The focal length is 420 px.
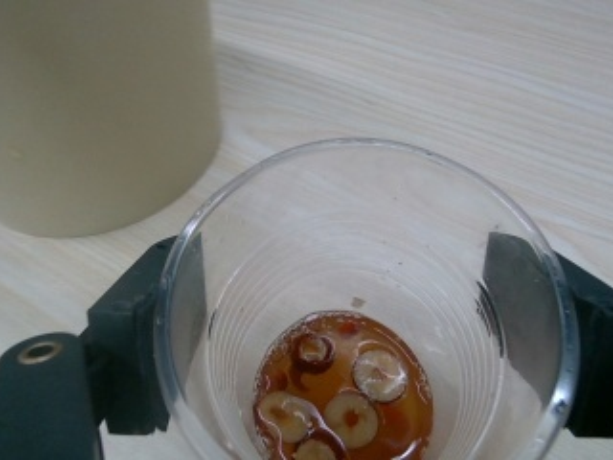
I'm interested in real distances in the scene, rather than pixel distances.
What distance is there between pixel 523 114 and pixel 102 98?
0.229 meters

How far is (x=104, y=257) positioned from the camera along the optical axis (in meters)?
0.190

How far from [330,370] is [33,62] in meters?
0.123

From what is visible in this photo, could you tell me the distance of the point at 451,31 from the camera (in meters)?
0.304

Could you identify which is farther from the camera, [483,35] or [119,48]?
[483,35]

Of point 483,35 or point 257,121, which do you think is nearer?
point 257,121

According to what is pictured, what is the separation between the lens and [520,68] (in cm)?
27.7

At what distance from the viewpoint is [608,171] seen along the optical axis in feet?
0.729

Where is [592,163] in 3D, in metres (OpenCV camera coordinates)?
(0.156, -0.036, 0.225)

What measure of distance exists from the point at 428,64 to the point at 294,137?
0.375 ft

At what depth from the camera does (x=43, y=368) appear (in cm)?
5.8

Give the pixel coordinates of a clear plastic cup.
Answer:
[361, 317]

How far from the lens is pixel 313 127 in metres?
0.242

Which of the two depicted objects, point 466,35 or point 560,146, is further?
point 466,35

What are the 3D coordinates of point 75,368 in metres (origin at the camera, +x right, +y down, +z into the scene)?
(-0.032, 0.020, 0.058)

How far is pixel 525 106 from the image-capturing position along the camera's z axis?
253 millimetres

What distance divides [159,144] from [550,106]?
0.753 feet

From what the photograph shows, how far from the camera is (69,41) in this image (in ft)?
0.406
